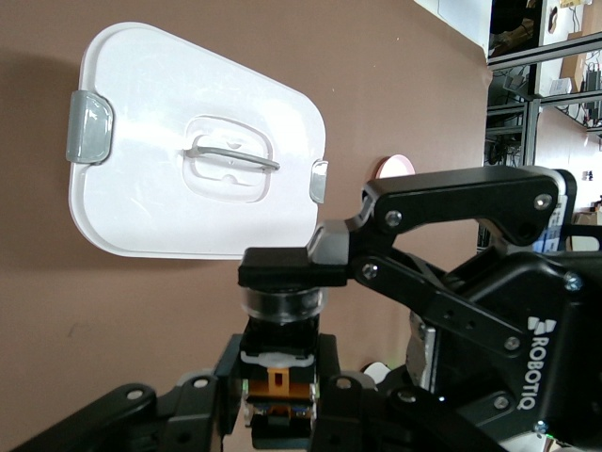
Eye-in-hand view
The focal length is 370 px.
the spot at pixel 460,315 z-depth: 13 cm
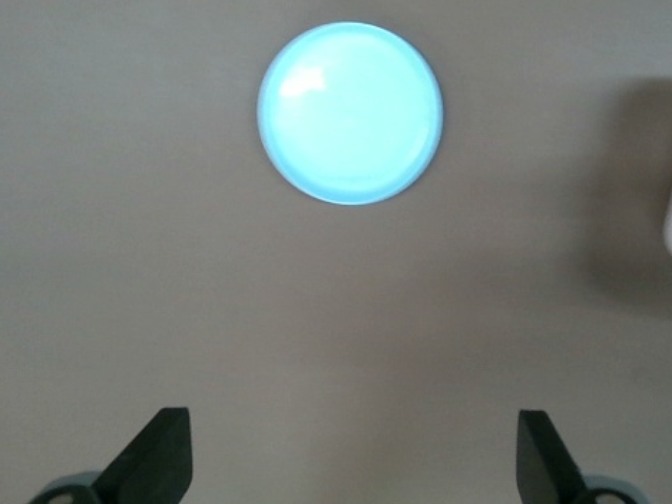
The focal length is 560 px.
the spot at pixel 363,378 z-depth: 66 cm
